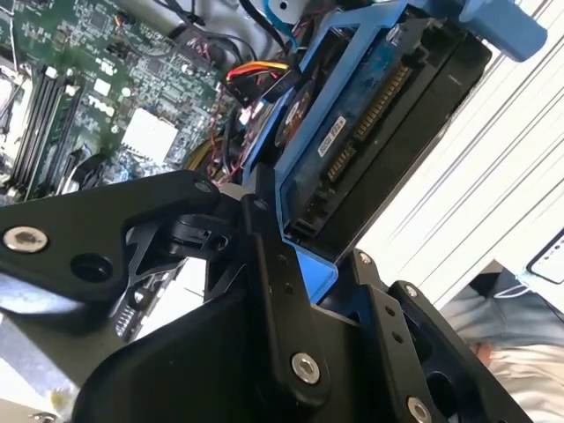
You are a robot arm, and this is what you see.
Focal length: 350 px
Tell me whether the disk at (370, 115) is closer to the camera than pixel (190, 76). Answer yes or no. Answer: Yes.
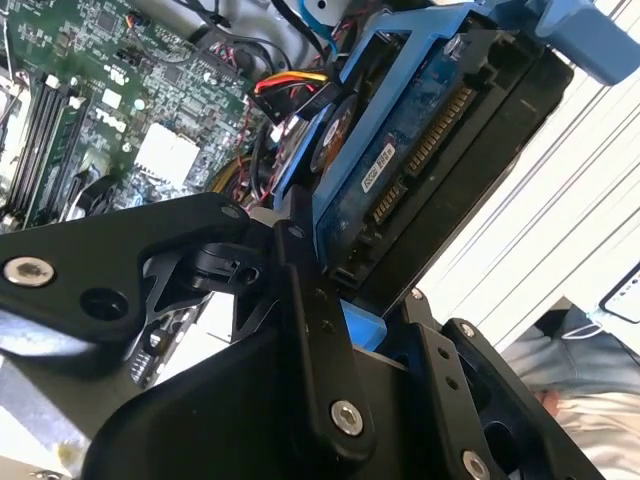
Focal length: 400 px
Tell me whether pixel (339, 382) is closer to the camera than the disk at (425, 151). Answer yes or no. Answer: Yes.
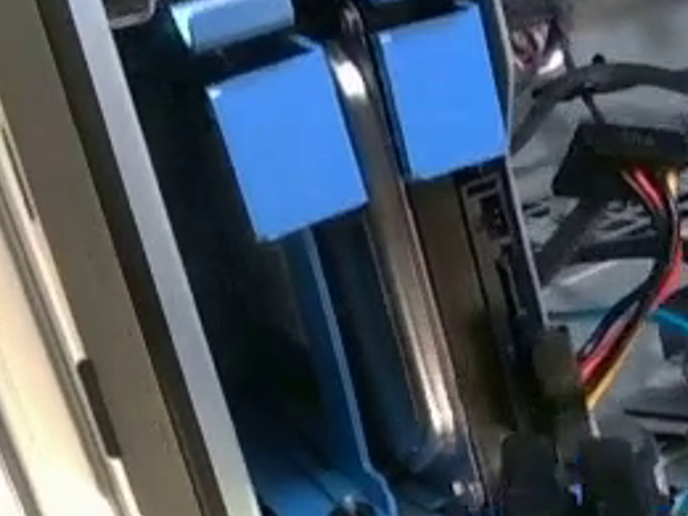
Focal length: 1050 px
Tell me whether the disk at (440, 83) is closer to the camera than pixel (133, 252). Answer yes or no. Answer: No.
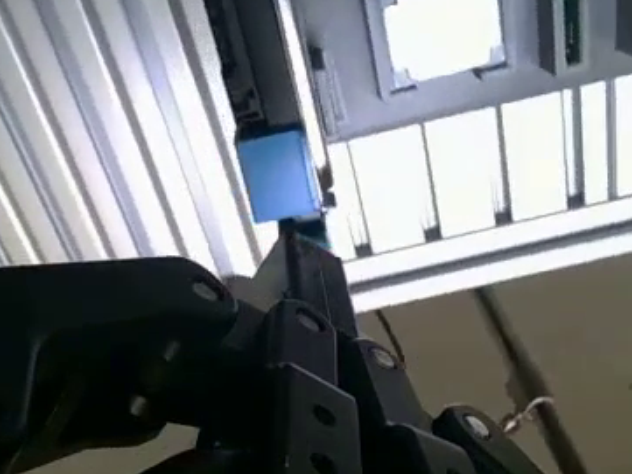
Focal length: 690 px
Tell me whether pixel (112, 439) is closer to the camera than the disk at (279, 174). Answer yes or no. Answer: Yes.
